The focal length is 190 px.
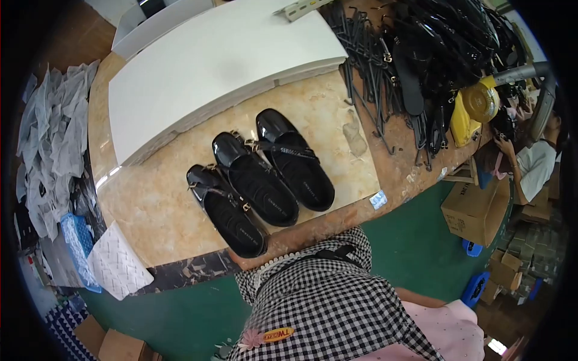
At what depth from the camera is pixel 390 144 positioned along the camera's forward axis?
0.401 metres

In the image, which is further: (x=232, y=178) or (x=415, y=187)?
(x=415, y=187)

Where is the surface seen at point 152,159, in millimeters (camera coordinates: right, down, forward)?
(-335, -62, 345)

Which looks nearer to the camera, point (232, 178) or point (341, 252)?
point (232, 178)

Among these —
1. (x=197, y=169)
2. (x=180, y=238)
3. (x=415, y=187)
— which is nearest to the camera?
(x=197, y=169)

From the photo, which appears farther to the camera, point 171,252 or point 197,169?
point 171,252

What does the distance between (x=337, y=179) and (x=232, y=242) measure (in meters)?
0.258

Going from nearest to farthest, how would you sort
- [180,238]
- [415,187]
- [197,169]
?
1. [197,169]
2. [180,238]
3. [415,187]

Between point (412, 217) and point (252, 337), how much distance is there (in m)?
1.453

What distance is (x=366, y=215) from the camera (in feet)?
1.360

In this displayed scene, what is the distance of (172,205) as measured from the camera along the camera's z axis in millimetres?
365

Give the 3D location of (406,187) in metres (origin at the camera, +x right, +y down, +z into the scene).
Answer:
(0.295, 0.006, 0.416)

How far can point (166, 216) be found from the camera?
1.204 ft

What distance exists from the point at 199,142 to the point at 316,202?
0.917ft

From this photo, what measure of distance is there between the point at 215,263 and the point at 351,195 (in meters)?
0.364

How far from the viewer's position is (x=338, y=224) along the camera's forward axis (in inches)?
15.92

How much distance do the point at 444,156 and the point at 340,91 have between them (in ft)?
1.317

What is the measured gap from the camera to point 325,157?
0.384 meters

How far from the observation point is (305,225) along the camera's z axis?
15.70 inches

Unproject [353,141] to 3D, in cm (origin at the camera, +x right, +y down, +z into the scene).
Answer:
(13.4, -9.5, 38.3)

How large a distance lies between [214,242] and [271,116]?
11.98 inches

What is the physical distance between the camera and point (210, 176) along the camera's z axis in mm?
339

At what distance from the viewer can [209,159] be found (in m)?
0.364
